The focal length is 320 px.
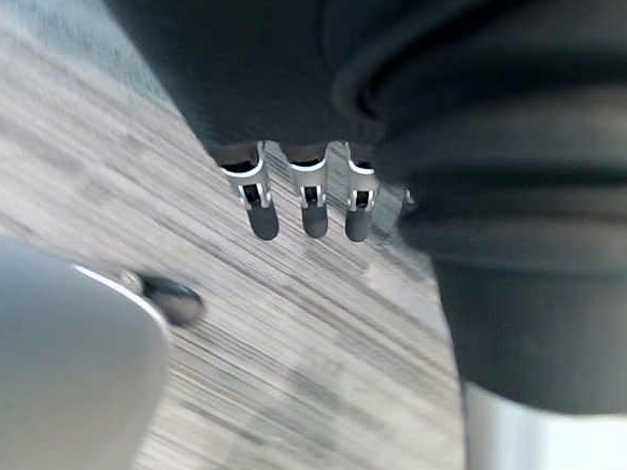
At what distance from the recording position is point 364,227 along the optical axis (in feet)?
0.631

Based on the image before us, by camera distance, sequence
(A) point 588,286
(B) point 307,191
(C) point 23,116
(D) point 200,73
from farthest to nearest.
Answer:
(C) point 23,116
(B) point 307,191
(D) point 200,73
(A) point 588,286

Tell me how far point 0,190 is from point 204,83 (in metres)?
0.594

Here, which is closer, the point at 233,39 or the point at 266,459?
the point at 233,39

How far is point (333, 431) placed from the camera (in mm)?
559

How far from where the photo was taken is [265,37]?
63 mm

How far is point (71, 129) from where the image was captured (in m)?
0.515

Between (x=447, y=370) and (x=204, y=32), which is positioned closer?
(x=204, y=32)

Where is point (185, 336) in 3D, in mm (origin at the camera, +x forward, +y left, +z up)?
(519, 204, -163)

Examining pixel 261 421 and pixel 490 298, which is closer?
pixel 490 298

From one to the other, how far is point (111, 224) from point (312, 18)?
0.549m

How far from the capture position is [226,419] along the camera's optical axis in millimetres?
522

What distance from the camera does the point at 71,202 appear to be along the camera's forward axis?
1.653ft

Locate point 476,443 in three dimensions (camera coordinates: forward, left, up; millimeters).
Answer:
(72, -38, -49)

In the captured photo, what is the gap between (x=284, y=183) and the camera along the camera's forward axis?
22.68 inches

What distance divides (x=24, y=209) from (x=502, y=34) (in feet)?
2.068

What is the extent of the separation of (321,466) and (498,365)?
2.040ft

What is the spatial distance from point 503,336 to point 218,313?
52.2 centimetres

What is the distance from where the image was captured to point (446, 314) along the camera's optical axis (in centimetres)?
7.3

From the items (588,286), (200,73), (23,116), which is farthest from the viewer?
(23,116)

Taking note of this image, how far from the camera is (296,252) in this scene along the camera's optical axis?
0.571m

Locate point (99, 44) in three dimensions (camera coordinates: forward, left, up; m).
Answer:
(0.535, 0.332, 0.294)

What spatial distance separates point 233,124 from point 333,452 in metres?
0.631
